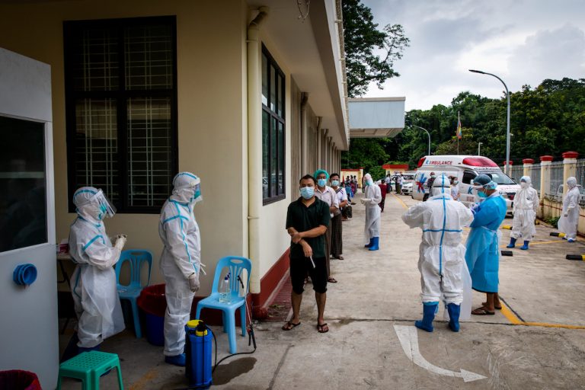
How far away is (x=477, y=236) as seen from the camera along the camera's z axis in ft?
17.8

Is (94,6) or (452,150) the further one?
(452,150)

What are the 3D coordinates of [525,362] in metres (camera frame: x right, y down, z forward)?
(2.27, 1.63, 4.10)

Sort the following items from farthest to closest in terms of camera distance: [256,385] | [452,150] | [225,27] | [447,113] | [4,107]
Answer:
1. [447,113]
2. [452,150]
3. [225,27]
4. [256,385]
5. [4,107]

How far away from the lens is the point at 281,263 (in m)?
6.90

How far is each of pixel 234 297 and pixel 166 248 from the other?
100 centimetres

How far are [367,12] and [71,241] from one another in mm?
29177

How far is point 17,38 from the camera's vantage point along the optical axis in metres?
5.18

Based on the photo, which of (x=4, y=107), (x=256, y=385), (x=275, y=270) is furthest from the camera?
(x=275, y=270)

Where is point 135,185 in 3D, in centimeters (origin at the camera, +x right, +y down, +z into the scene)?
(-194, -12, 519)

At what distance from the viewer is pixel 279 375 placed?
3830mm

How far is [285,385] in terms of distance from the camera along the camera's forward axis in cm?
364

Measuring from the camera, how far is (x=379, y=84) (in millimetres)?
32031

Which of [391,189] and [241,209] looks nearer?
[241,209]

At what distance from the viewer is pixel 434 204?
484cm

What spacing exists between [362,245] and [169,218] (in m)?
7.53

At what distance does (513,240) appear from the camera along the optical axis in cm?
1053

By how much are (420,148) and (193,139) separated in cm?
6038

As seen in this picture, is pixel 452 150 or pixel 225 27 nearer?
pixel 225 27

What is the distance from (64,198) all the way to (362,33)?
2742 centimetres

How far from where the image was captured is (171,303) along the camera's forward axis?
155 inches

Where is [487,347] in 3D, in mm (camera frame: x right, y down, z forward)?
(2057, 1615, 4457)

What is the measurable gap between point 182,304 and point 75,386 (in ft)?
3.62
